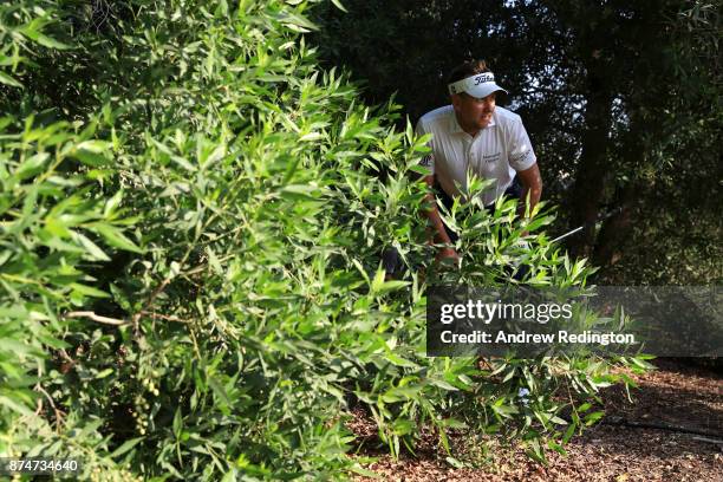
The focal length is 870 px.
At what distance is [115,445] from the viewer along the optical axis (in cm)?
299

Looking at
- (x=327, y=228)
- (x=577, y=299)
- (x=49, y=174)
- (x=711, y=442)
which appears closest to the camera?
(x=49, y=174)

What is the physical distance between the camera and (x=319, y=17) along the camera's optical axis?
5.36 metres

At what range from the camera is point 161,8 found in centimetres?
299

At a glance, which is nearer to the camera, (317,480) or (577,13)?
(317,480)

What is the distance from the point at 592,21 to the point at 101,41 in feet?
12.5

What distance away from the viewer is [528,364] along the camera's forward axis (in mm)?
4008

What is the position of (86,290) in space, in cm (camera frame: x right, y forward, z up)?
(-74, 235, -13)

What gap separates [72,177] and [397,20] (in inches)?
164

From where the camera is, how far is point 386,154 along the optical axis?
3.83 m

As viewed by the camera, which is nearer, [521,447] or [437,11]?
[521,447]

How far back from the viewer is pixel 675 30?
18.1 feet

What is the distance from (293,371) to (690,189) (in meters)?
4.90

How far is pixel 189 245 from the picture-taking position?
259 cm

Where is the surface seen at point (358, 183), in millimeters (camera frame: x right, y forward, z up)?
(-12, 3625, 239)

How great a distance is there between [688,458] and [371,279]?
2.30 metres

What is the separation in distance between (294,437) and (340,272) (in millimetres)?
619

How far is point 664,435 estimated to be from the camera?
17.7ft

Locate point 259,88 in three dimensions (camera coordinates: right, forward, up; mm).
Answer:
(-373, 3178, 559)

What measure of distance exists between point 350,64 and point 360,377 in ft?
10.7

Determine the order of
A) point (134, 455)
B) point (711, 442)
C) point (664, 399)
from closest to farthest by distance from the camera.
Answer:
point (134, 455), point (711, 442), point (664, 399)

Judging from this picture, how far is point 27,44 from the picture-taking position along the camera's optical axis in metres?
3.12

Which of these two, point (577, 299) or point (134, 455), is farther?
point (577, 299)
